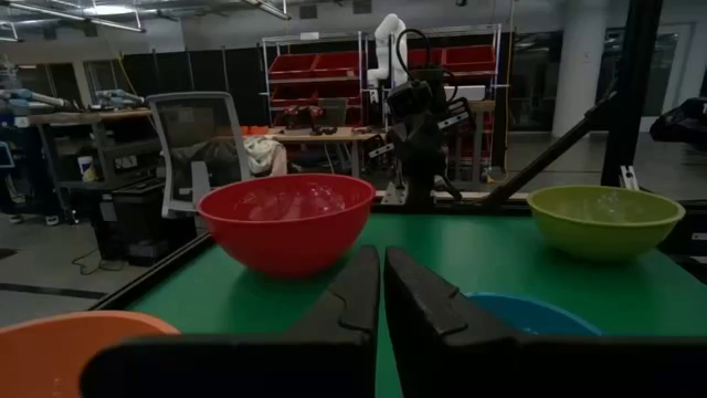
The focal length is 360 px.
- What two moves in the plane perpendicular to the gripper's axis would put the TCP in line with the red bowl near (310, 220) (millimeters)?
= 64 left, 108 down
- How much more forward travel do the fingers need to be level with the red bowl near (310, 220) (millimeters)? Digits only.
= 292
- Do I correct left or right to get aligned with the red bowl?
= left
